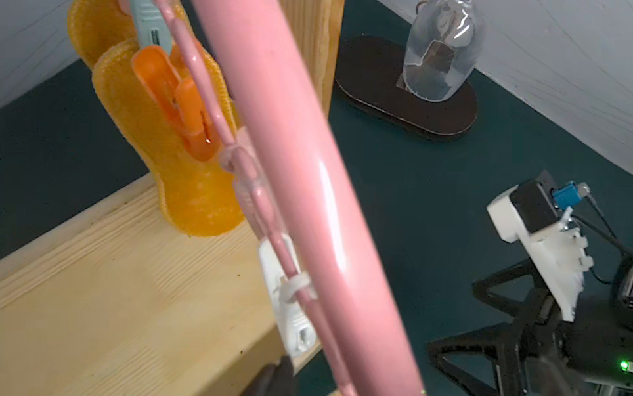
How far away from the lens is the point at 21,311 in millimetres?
499

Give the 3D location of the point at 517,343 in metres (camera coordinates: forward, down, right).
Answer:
(0.282, 0.090, 0.133)

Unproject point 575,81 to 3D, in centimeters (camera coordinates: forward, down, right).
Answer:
(58.7, -16.3, 38.9)

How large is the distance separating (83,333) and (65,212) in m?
0.126

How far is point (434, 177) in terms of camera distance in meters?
0.576

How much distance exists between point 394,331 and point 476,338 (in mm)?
246

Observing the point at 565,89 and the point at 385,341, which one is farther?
the point at 565,89

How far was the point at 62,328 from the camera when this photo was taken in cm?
49.5

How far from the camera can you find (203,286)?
0.511 metres

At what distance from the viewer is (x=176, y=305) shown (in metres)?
0.504

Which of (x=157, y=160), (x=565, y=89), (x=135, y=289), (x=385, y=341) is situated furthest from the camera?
(x=565, y=89)

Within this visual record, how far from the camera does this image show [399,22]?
2.239 ft

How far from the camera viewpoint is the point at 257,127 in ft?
0.259

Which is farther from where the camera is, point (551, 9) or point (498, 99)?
point (498, 99)

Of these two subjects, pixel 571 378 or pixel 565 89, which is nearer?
pixel 571 378

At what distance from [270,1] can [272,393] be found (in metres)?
0.067

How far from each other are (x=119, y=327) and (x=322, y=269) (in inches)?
18.27

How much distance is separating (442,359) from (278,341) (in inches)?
8.09

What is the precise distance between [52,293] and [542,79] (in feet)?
2.152

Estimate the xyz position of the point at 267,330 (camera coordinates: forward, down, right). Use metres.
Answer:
(0.495, 0.124, -0.043)

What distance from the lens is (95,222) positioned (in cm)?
52.3

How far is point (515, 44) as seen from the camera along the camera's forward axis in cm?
62.2

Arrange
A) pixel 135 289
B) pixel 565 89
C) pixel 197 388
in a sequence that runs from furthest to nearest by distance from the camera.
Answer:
1. pixel 565 89
2. pixel 135 289
3. pixel 197 388
